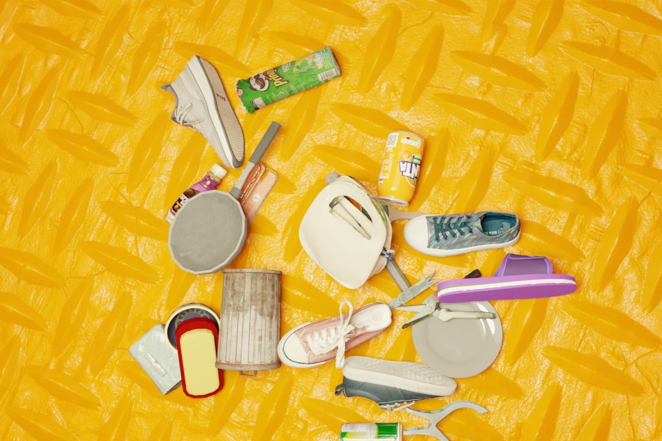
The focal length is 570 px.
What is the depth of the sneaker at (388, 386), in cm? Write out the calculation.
Opposite edges: (342, 374), (456, 387)
Actual size parallel to the image plane ≈ 22.7 cm
Apparent size = √((456 - 342)² + (387 - 374)²) = 115 px
Depth = focal length × actual size / apparent size = 570 × 22.7 / 115 = 112.5 cm
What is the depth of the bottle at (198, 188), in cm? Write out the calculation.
Opposite edges: (165, 221), (224, 167)
Actual size parallel to the image plane ≈ 17.1 cm
Apparent size = √((224 - 165)² + (221 - 167)²) = 80 px
Depth = focal length × actual size / apparent size = 570 × 17.1 / 80 = 121.8 cm
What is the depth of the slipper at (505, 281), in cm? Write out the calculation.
Opposite edges: (437, 287), (575, 279)
Actual size parallel to the image plane ≈ 26.9 cm
Apparent size = √((575 - 437)² + (287 - 279)²) = 138 px
Depth = focal length × actual size / apparent size = 570 × 26.9 / 138 = 111.1 cm
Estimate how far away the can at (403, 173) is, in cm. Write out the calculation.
Opposite edges: (408, 131), (392, 204)
Actual size parallel to the image plane ≈ 15.3 cm
Apparent size = √((408 - 392)² + (204 - 131)²) = 75 px
Depth = focal length × actual size / apparent size = 570 × 15.3 / 75 = 116.3 cm
